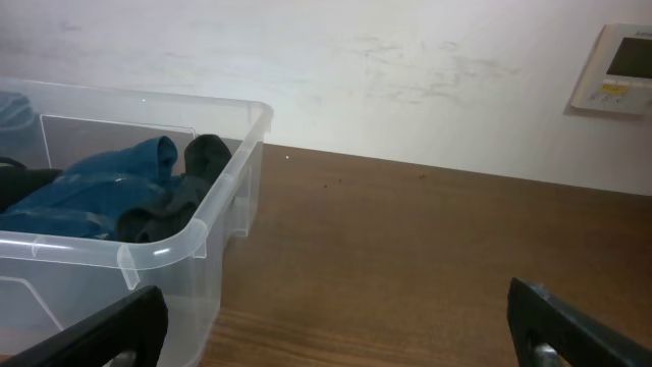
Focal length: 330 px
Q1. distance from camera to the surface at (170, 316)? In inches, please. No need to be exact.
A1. Maybe 4 in.

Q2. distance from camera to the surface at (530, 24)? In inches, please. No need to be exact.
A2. Maybe 19 in.

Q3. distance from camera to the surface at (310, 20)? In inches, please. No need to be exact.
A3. Maybe 21 in.

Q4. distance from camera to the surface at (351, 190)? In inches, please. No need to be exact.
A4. Maybe 20 in.

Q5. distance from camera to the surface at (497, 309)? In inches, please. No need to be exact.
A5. Maybe 13 in.

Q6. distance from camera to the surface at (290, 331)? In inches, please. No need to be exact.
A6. Maybe 11 in.

